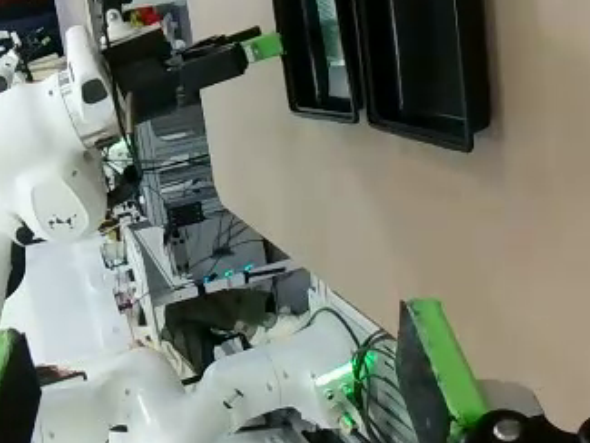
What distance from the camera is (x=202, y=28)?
982 mm

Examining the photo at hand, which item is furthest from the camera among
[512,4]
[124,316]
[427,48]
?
[124,316]

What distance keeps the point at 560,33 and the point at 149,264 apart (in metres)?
2.639

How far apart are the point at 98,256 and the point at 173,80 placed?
7.202 feet

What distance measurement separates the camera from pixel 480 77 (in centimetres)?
42.7

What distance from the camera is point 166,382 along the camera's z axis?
3.237 ft

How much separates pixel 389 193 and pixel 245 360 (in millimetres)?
539

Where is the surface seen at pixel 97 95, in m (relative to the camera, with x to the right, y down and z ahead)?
(-0.185, -0.117, 0.588)

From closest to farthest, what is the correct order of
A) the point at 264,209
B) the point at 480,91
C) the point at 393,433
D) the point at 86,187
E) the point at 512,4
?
the point at 512,4, the point at 480,91, the point at 86,187, the point at 264,209, the point at 393,433

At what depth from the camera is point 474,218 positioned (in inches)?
19.51

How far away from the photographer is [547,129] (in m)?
0.400

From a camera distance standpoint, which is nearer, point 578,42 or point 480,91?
point 578,42

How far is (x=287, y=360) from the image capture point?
41.45 inches

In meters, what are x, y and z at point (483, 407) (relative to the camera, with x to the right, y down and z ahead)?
(0.033, 0.033, 0.110)

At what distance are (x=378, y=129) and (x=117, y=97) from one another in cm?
24.7

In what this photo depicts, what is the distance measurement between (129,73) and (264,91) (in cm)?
24.6

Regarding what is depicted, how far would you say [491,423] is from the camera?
0.103 m

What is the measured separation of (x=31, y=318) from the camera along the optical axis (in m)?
2.551

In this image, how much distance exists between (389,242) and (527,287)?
0.621 ft

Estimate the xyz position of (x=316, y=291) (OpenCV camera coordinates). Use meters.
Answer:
(0.040, 0.128, 1.199)

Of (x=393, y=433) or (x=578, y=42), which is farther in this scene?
(x=393, y=433)

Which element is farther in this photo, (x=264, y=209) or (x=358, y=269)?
(x=264, y=209)

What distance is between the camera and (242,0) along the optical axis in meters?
0.812
